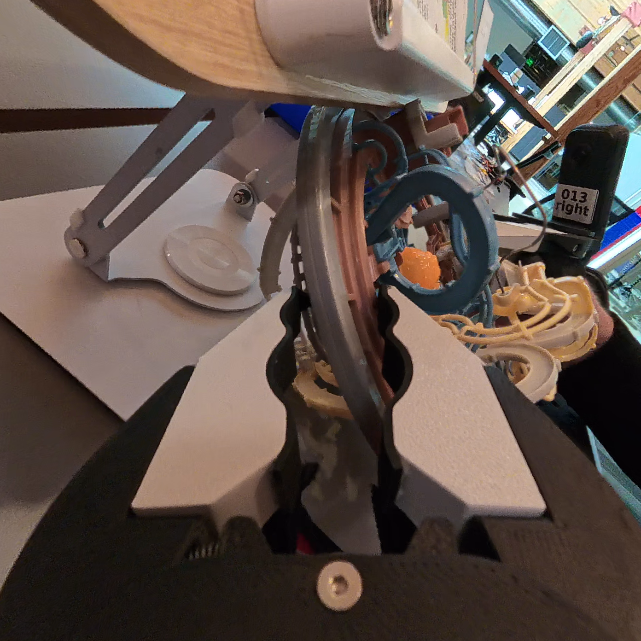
Input: Let me know the depth of pixel (559, 483). Answer in centimeters.
Output: approximately 6.3 centimeters
Input: How much more distant from the viewpoint is pixel (623, 295) than pixel (170, 209) (centimeters)?
Output: approximately 370.5 centimeters
Input: Depth check: which is nearer the camera, pixel (324, 429) or pixel (376, 591)?
Output: pixel (376, 591)
